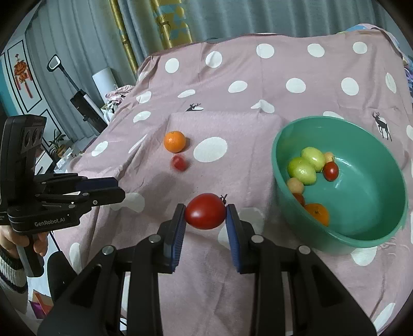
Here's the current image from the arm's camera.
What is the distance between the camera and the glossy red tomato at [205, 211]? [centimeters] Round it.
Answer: Looks like 11cm.
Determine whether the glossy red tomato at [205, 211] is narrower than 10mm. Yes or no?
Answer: No
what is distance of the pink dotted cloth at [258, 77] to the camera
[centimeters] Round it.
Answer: 47cm.
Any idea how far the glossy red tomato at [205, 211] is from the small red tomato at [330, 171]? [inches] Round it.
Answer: 8in or so.
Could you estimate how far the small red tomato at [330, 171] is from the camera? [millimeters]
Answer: Somewhere near 188mm.
